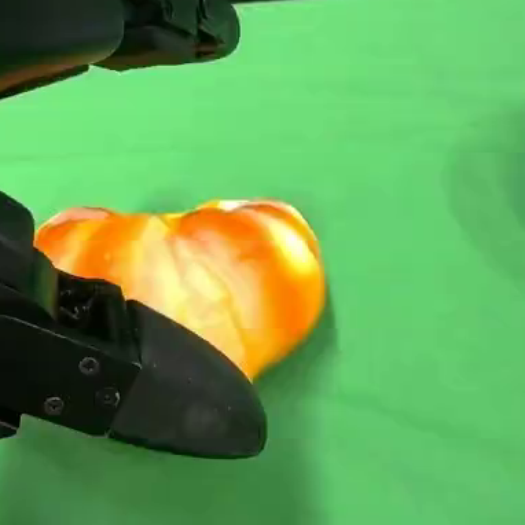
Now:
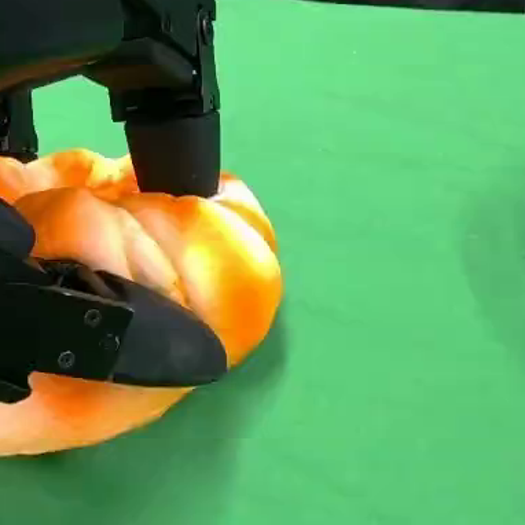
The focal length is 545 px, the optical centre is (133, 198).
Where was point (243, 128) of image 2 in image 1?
[238, 133]
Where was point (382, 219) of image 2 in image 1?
[377, 189]
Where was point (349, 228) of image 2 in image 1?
[350, 203]
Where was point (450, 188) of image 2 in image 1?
[431, 150]
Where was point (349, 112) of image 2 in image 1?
[329, 98]
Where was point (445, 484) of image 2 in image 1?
[471, 397]
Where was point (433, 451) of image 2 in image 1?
[456, 373]
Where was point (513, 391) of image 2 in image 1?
[514, 310]
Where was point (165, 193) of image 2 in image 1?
moved
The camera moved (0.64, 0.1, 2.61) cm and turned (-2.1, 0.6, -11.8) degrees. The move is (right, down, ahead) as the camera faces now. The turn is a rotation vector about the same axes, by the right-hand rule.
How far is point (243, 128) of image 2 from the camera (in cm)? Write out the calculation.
Same point in image 1: (238, 133)
Lens distortion: small
With the camera's turn undone = (238, 133) rotated by (2.1, -0.6, 11.8) degrees = (246, 135)
Disparity in y = 135 - 128 = 7 px, too small to triangulate
Depth ≈ 27.3 cm
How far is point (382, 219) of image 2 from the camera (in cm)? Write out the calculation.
Same point in image 1: (377, 189)
Lens distortion: small
With the camera's turn undone = (377, 189) rotated by (2.1, -0.6, 11.8) degrees = (369, 219)
Disparity in x = 369 - 382 = -13 px
Pixels from centre = 369 - 133 = 236 px
Depth = (focal length * move right - pixels from centre * move ahead) / disparity = (545 * 0.64 - 236 * 2.61) / (-13) = (348.8 - 615.96) / (-13) = -267.16 / (-13) = 20.6 cm
